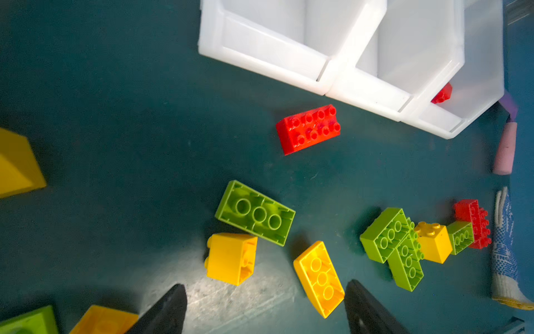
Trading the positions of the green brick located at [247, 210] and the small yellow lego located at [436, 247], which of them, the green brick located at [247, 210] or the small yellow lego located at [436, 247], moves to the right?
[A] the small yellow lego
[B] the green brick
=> [B]
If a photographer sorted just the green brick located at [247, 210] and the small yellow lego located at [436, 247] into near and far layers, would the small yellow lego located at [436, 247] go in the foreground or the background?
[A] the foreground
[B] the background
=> [B]
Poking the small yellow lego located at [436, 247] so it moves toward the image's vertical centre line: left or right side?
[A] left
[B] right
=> [B]
